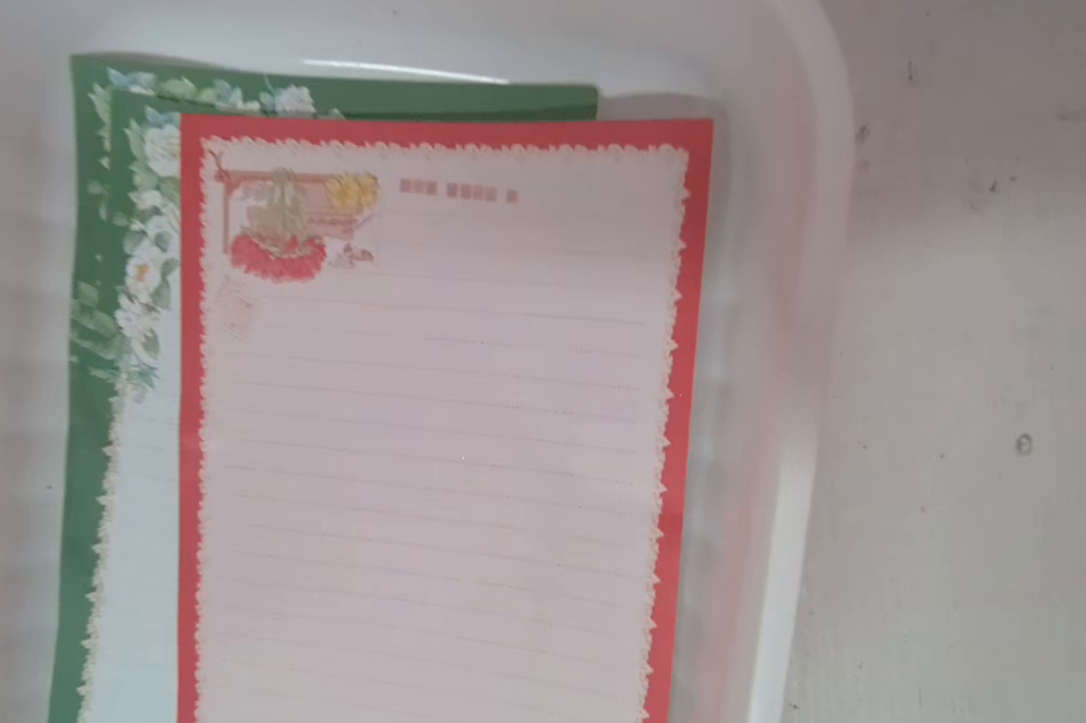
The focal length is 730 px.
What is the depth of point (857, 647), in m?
0.24
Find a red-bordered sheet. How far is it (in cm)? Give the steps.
Pixel: (438, 308)
Edge pixels: (181, 519), (679, 558)
Size in the image = sqrt((679 - 181)^2 + (558 - 519)^2) = 500 px
Actual size ≈ 17.5 cm
Depth = focal length * actual size / size in the image = 730 * 17.5 / 500 = 25.6 cm
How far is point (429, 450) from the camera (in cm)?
24.8
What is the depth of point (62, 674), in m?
0.27
